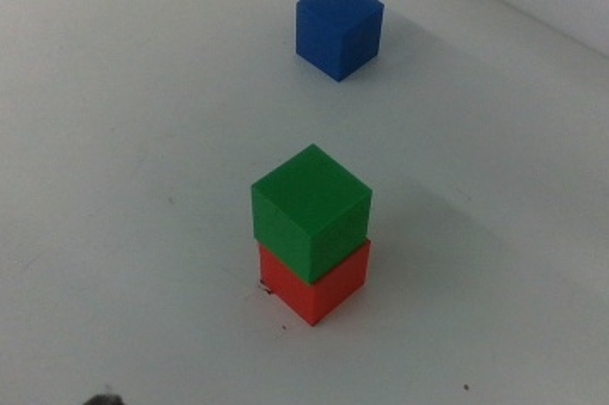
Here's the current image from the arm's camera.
**How far would I have to move to get from the green cube seen at (310, 198) to the blue cube seen at (339, 12) in a straight line?
a: 133 mm b: 49 mm c: 218 mm d: 81 mm**
c

**Looking at this photo, what's the depth of the blue cube seen at (339, 12)?
a: 588 mm b: 1053 mm**
a

**How wide is the green cube seen at (310, 198), so I know how far to open the claw?
a: 42 mm b: 70 mm**
b

